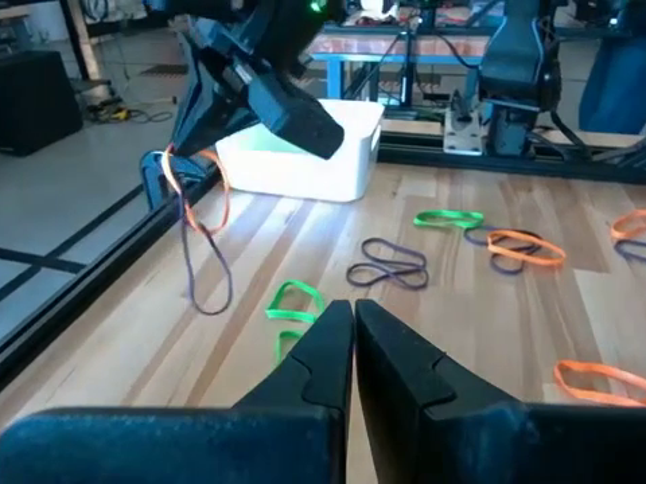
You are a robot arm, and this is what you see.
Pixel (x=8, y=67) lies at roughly 275.1 cm from the camera.
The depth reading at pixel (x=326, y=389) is 6.2 cm.
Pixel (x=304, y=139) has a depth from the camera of 23.3 cm.
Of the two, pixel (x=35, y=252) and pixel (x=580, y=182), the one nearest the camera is pixel (x=580, y=182).
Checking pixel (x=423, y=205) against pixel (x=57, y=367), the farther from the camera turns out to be pixel (x=423, y=205).
